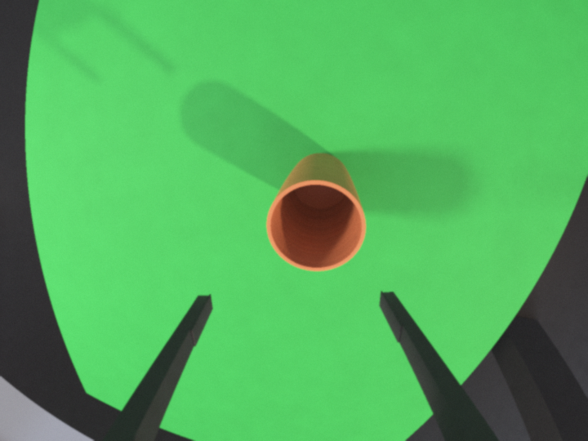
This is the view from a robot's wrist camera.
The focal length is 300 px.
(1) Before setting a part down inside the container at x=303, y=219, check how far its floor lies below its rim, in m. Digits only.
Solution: 0.135
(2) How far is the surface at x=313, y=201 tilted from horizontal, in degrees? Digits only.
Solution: 0
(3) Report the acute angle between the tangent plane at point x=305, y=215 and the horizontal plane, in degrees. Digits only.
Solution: 87
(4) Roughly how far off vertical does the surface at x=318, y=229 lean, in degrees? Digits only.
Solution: 2
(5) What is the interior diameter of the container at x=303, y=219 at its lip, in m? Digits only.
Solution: 0.076
